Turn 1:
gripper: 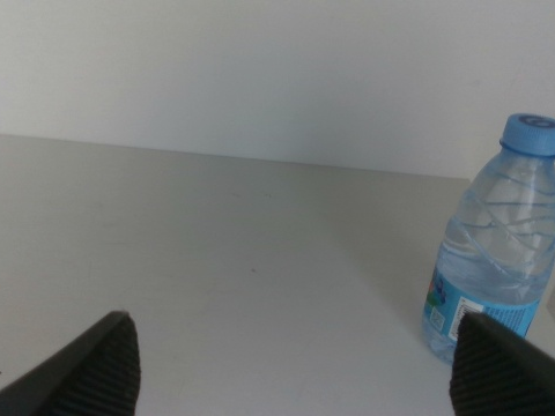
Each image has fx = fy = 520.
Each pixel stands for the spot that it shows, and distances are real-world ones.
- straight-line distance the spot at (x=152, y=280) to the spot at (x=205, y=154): 244 millimeters
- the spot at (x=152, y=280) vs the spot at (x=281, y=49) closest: the spot at (x=152, y=280)
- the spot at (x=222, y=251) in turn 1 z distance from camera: 443 millimeters
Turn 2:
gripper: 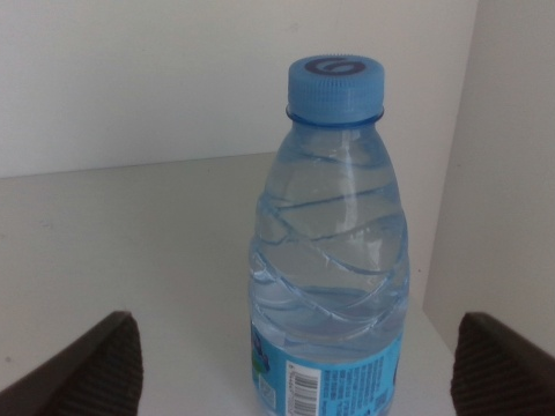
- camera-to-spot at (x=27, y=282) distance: 334 millimeters
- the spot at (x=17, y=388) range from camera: 82 millimeters
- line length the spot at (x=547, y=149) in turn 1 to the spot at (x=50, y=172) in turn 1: 455 millimeters
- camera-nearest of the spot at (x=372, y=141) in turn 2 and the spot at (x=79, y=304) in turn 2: the spot at (x=372, y=141) in turn 2
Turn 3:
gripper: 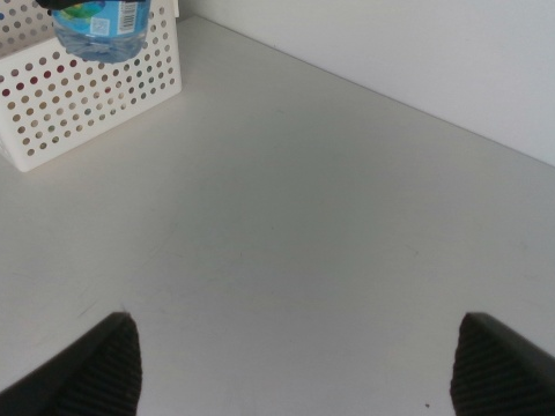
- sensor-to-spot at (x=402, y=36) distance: 631 millimeters
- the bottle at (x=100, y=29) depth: 331 millimeters
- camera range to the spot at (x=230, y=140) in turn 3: 644 millimeters
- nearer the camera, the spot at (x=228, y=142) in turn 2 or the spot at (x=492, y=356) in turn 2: the spot at (x=492, y=356) in turn 2
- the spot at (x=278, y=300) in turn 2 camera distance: 201 millimeters
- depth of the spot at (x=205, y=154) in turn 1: 613 millimeters
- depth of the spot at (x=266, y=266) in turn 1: 430 millimeters
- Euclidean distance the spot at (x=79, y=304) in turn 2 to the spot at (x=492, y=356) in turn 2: 272 millimeters
